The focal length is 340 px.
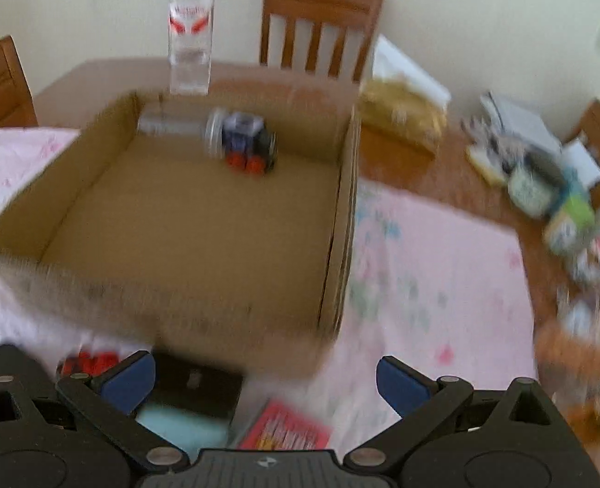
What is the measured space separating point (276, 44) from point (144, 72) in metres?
0.699

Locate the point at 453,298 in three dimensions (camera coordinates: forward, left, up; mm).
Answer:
(293, -142, -47)

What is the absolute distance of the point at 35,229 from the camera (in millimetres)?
224

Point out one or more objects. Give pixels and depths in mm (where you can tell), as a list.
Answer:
- clear plastic jar (177, 125)
- red toy car (89, 362): 181 mm
- open cardboard box (339, 245)
- black box (198, 385): 190 mm
- red card (283, 431): 192 mm

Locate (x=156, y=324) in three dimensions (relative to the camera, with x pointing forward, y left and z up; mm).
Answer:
(182, 82, -46)

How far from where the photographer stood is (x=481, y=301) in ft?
0.973

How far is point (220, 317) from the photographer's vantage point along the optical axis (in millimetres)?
162

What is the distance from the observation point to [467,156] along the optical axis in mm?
473

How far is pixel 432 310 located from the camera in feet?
0.924

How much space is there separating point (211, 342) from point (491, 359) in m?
0.235

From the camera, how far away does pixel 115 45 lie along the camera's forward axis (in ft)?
3.616

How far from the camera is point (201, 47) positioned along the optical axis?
41.2cm

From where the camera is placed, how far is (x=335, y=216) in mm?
313

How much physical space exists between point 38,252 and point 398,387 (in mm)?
289

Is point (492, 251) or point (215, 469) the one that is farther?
point (492, 251)

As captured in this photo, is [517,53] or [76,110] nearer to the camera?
[76,110]

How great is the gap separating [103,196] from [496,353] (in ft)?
1.293

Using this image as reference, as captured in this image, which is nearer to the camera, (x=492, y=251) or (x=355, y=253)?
(x=355, y=253)
